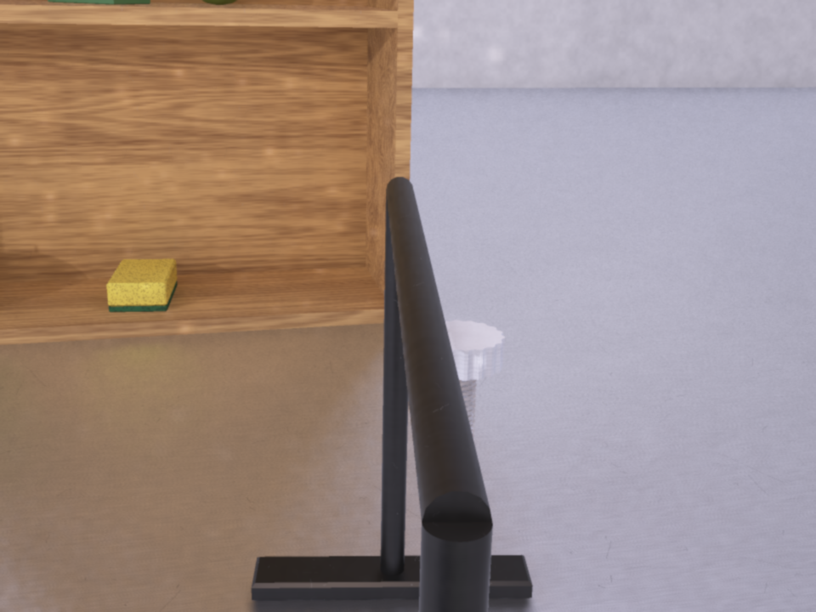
[request] Which is more close to camera, the spot at pixel (93,506) or the spot at pixel (654,155)? Use a full sentence.
[reply] Between the spot at pixel (654,155) and the spot at pixel (93,506), the nearer to the camera turns out to be the spot at pixel (93,506).
[request] How far is it from the spot at pixel (649,121) over to the spot at pixel (93,506) in centimetres? Use a full sentence.
[reply] The direct distance between the spot at pixel (649,121) and the spot at pixel (93,506) works out to 214.7cm.
[request] How far is the spot at pixel (436,586) located from the spot at pixel (654,155) in centimetres? Reply in plain English.
[reply] Straight-line distance, the spot at pixel (436,586) to the spot at pixel (654,155): 192.2cm.
[request] Please tell me the depth of the spot at pixel (248,8) as seen from the camera. I need it in centimetres. Use a full sentence.
[reply] The spot at pixel (248,8) appears at a camera distance of 86.9cm.
[request] Estimate how far the spot at pixel (326,579) lies from the spot at pixel (364,587) in the physical scene. I need it in centimetres. Use a full sentence.
[reply] As the crow flies, the spot at pixel (364,587) to the spot at pixel (326,579) is 2.2cm.
[request] Is the spot at pixel (326,579) less than 100cm from the camera?
[reply] yes
[request] Are the camera and the spot at pixel (649,121) less than 160cm apart?
[reply] no
[request] Work out how far the spot at pixel (364,587) is from the camera's viewpoint. I need it in centimetres. Use a full sentence.
[reply] The distance between the lens and the spot at pixel (364,587) is 53.7cm.
